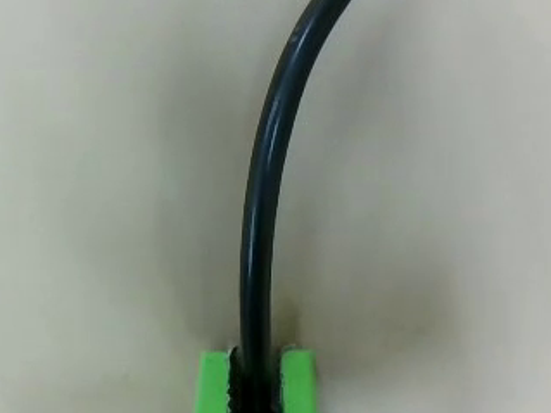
What's the camera depth reading for point (443, 9), in centimetres? Return JSON.

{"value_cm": 14.4}

Could you work out the distance between point (294, 38) and point (498, 244), in centimetres? Return JSON.

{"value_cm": 7.5}

point (346, 284) vs point (294, 38), which is further away
Return JSON.

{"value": "point (346, 284)"}

Along the viewing direction, how far away is point (373, 275), in centimetres? Return JSON.

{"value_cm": 15.5}

